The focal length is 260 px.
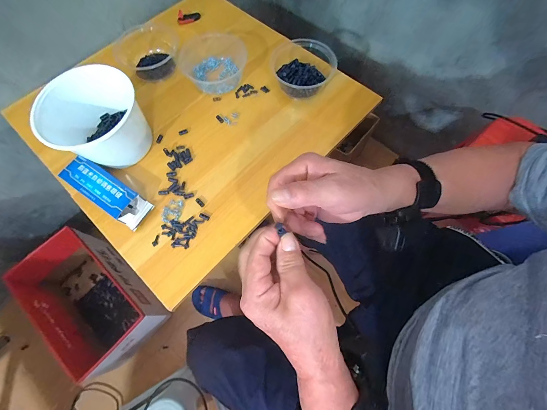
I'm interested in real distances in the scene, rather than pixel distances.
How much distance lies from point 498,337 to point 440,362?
0.06 metres

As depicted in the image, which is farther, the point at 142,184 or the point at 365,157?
the point at 365,157

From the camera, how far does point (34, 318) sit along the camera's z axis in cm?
71.4

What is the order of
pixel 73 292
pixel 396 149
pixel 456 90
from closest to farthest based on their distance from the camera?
pixel 456 90 → pixel 73 292 → pixel 396 149

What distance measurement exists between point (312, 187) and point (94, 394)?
3.346 feet

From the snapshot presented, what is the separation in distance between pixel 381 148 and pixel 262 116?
2.414ft

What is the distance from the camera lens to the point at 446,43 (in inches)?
27.93

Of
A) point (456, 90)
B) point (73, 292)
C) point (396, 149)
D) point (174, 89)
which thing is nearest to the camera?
point (174, 89)

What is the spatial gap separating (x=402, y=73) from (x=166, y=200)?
792 millimetres

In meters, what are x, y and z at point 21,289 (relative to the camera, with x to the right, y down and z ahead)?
(-0.716, 0.242, 0.747)

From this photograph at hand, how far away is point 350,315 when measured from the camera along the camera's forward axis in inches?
17.93

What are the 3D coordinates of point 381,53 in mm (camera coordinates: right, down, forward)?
(342, -479, 830)

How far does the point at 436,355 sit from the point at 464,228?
0.858 feet

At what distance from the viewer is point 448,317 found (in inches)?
10.90

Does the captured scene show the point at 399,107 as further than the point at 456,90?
Yes

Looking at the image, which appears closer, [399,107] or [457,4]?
[457,4]

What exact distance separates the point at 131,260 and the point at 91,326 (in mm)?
599

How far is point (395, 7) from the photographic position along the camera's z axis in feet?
2.35

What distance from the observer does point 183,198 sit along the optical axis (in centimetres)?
48.6

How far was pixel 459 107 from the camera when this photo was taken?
806 millimetres

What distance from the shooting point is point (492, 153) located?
314 millimetres

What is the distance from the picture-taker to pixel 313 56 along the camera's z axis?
1.981 ft

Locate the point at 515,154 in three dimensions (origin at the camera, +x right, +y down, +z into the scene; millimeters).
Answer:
(284, -59, 308)
